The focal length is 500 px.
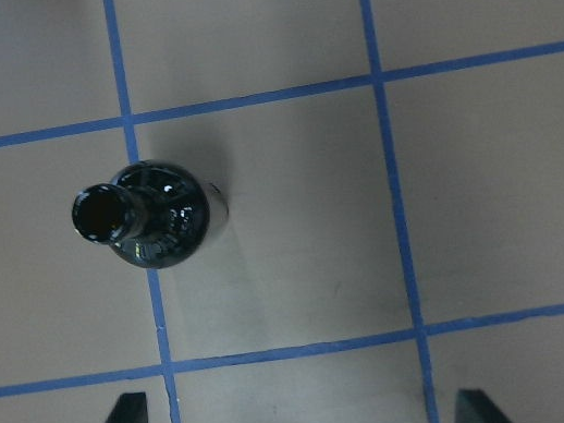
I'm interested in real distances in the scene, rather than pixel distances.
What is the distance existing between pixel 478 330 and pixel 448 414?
81 millimetres

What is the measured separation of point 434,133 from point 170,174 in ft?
0.860

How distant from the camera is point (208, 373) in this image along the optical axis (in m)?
0.458

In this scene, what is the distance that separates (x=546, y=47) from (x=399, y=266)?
235 mm

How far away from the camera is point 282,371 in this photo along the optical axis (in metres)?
0.458

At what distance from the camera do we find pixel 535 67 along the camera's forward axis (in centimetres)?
46.2

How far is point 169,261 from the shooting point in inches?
12.18

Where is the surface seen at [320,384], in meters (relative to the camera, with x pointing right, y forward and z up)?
(0.035, 0.458, -0.157)

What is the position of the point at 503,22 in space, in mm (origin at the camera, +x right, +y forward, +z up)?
(198, 462, 169)

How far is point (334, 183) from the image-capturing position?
46.0cm

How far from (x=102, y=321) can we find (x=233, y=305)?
0.122m

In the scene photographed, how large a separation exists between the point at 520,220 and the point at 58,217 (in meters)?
0.421

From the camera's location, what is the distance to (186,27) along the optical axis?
0.460 m

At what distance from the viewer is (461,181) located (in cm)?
46.1

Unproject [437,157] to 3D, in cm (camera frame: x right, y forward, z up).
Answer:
(13.9, 46.1, 4.8)

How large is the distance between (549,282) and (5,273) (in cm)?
49.6

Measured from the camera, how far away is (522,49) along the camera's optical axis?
18.13 inches

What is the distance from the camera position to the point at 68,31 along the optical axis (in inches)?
18.08
